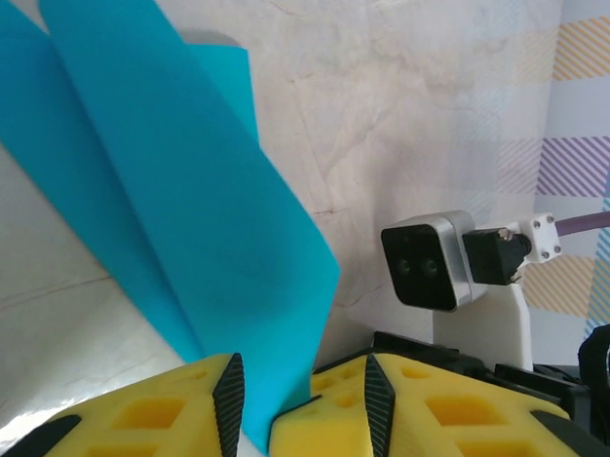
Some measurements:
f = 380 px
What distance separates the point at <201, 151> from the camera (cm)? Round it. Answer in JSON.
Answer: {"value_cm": 11}
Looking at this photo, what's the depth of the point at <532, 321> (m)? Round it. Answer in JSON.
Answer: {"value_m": 0.58}
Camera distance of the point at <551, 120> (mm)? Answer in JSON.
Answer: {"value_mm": 578}
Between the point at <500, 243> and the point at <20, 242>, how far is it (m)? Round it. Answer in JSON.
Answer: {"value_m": 0.16}
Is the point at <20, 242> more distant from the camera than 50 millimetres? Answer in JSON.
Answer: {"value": true}
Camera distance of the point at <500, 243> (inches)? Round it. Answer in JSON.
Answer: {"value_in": 6}
